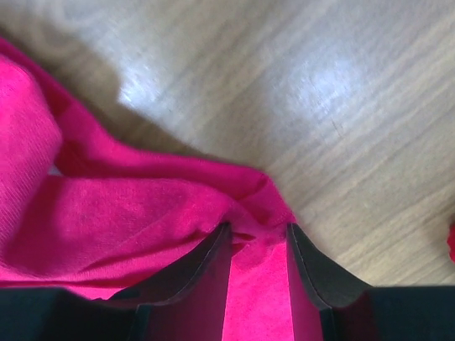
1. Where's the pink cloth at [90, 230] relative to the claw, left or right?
left
